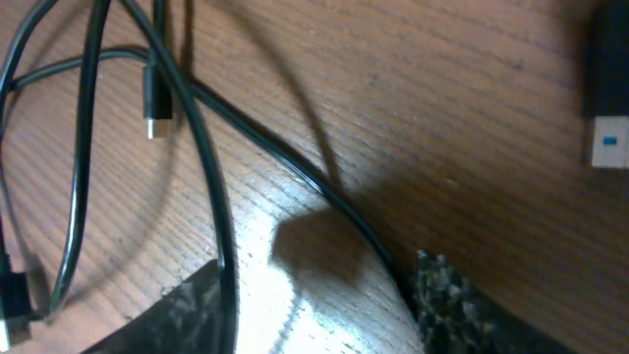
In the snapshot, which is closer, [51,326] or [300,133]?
[300,133]

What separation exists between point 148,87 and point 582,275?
0.493ft

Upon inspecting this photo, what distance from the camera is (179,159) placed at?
125mm

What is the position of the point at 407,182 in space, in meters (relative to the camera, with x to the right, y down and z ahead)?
(0.029, 0.002, 0.097)

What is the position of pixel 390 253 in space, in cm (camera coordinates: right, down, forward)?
(2.5, 2.4, 10.0)

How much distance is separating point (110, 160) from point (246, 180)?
68mm

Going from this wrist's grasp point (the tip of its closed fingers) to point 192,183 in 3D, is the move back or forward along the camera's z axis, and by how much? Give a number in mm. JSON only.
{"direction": "forward", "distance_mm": 29}

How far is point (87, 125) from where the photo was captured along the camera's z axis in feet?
0.455

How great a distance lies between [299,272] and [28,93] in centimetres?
15.7

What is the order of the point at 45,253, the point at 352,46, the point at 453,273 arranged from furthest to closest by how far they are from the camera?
1. the point at 45,253
2. the point at 352,46
3. the point at 453,273

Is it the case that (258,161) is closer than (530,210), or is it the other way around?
(530,210)

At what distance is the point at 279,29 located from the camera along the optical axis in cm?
10.9

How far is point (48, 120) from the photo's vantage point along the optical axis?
0.149 metres

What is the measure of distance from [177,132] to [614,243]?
14.2 cm

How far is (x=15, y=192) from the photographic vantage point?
160mm

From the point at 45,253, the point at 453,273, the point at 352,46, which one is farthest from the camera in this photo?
the point at 45,253

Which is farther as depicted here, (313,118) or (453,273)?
(313,118)

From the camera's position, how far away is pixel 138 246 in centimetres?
13.5

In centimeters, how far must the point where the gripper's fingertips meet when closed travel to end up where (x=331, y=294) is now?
1.5

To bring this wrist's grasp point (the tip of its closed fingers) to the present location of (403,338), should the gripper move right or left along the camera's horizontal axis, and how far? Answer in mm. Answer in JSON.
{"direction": "right", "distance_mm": 29}

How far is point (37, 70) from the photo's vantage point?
0.149 meters

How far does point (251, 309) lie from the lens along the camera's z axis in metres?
0.118

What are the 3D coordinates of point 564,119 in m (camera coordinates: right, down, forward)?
(0.067, -0.015, 0.084)

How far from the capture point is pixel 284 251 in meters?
0.112

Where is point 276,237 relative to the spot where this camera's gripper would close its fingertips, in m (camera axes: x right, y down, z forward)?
(-0.012, -0.013, 0.018)

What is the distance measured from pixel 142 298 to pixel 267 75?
0.108m

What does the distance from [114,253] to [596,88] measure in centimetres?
17.9
